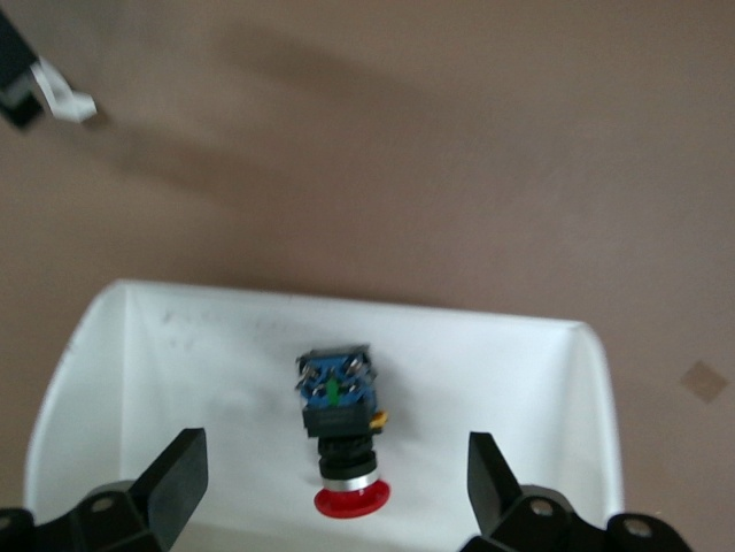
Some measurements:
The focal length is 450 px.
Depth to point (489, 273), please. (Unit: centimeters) Approx. 30.1 cm.
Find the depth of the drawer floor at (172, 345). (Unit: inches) Approx. 11.0 in.
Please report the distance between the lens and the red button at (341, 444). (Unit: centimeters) Approx. 24.2 cm.
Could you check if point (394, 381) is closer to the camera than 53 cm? Yes.
